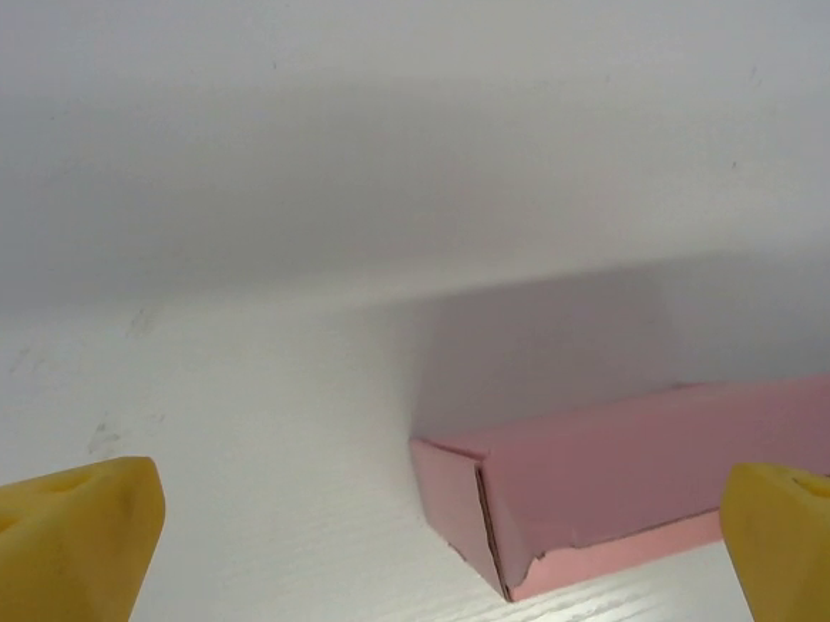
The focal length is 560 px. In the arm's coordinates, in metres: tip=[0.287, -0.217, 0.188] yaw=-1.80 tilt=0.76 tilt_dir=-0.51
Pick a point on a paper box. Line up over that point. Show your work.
Paper box: pixel (551, 501)
Going straight down, the gripper lands at: (346, 452)
Offset right in the picture: about 0.044 m
Offset up in the picture: about -0.009 m
Picture right, in the arm's axes = (cos(yaw), sin(yaw)) = (cos(-1.80), sin(-1.80)) = (-0.227, -0.974)
Picture up, in the arm's axes = (-sin(yaw), cos(yaw)) = (0.974, -0.227)
Move = offset right * picture right + offset up * picture up = 0.044 * (-0.227, -0.974) + (-0.009) * (0.974, -0.227) = (-0.019, -0.041) m
Goal = tip + move = (0.287, -0.217) + (-0.019, -0.041) = (0.268, -0.258) m
Length of the move = sqrt((-0.019)^2 + (-0.041)^2) = 0.045 m
Lined up already (within 0.02 m)? 0.045 >= 0.02, so no
